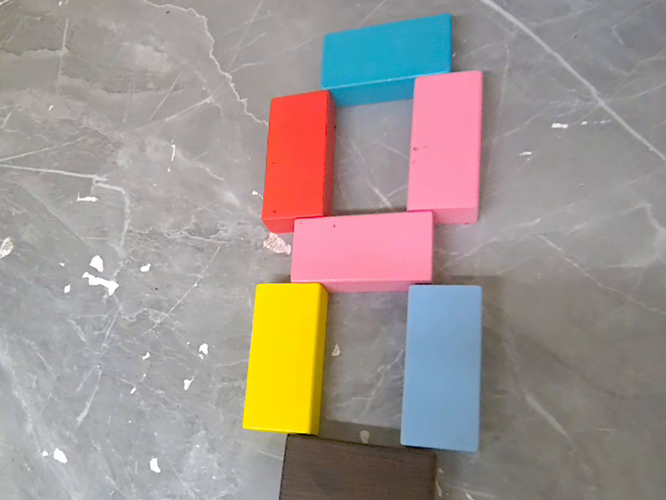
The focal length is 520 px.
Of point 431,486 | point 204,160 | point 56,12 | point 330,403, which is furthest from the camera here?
point 56,12

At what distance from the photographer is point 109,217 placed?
0.28m

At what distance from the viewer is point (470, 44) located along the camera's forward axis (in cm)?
26.6

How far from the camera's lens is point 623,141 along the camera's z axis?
23.4 centimetres

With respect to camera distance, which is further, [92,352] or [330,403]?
[92,352]

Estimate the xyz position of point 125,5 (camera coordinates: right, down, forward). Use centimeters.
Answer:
(-12.7, -13.5, 32.7)

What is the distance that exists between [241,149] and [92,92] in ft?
0.35

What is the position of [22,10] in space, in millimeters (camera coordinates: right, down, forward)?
(-204, -143, 347)

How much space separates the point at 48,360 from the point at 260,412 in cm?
12.7

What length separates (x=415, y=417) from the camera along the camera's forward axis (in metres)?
0.20

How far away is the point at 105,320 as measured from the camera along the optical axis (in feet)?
0.84

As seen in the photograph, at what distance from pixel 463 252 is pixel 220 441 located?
13.1cm

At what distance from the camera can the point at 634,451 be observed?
0.19m

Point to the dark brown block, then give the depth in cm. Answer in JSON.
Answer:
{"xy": [357, 486], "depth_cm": 19.1}

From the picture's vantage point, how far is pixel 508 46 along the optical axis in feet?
0.86

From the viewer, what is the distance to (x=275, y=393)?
0.21m

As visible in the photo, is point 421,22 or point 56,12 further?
point 56,12

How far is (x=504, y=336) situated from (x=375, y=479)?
2.94 inches
